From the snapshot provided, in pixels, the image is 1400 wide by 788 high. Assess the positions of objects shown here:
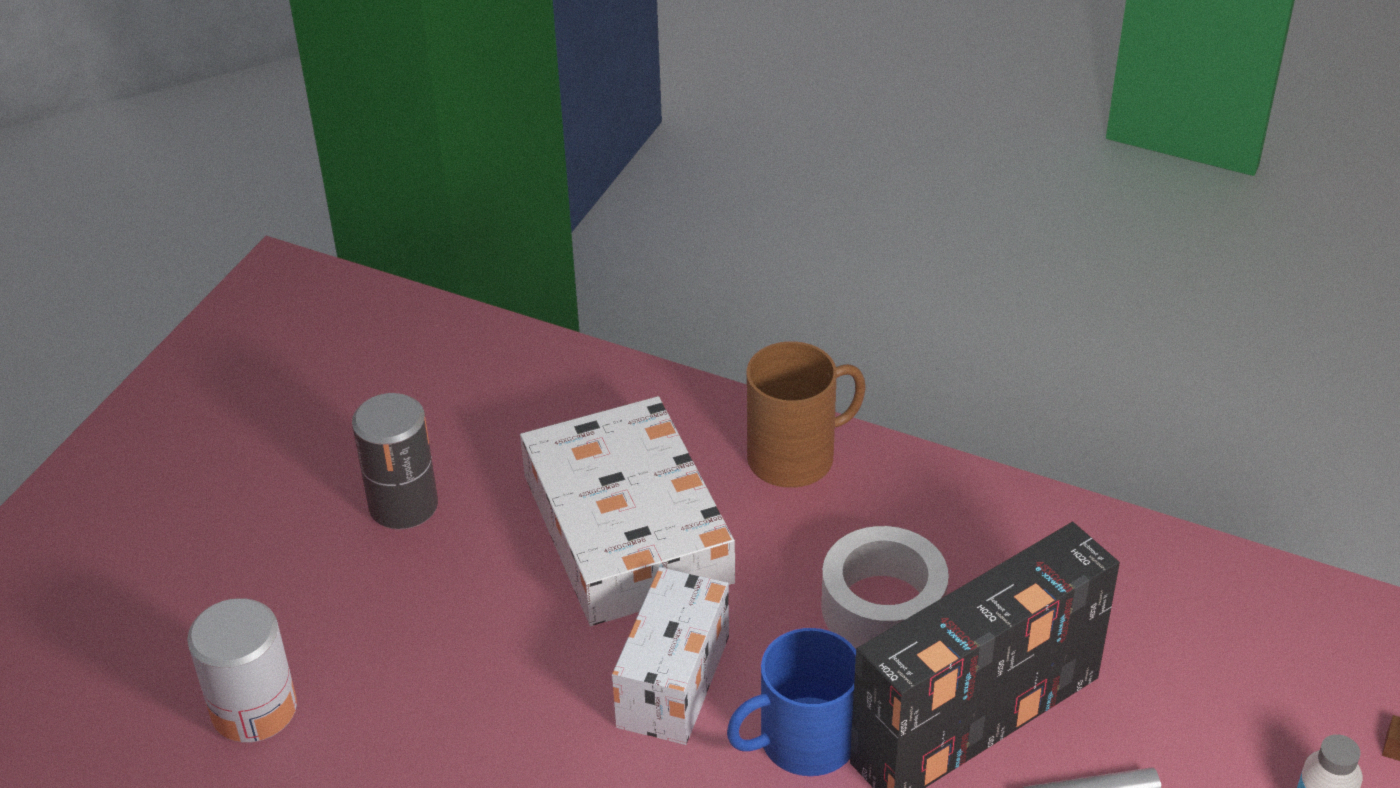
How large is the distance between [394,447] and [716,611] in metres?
0.335

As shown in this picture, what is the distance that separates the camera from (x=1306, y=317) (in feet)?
11.053

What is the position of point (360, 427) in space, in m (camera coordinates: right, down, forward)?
(-0.307, 0.030, 1.826)

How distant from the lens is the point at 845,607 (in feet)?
5.768

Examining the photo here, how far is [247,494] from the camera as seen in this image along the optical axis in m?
1.937

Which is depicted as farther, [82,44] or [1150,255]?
[82,44]

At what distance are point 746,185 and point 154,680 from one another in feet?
6.767

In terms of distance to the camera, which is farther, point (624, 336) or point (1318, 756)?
point (624, 336)

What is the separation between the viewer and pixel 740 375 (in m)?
3.294

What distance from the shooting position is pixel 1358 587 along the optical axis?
1826mm

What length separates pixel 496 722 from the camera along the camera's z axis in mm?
1735

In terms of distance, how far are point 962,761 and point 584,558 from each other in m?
0.374

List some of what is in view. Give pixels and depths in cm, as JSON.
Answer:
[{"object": "box", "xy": [624, 506], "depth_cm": 183.5}]

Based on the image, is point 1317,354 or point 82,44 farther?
point 82,44

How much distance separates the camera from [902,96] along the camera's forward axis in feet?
12.619

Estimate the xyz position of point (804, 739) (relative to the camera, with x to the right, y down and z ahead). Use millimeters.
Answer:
(86, 283, 1654)

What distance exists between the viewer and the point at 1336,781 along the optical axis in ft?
5.185

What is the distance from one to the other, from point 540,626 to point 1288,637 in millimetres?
665
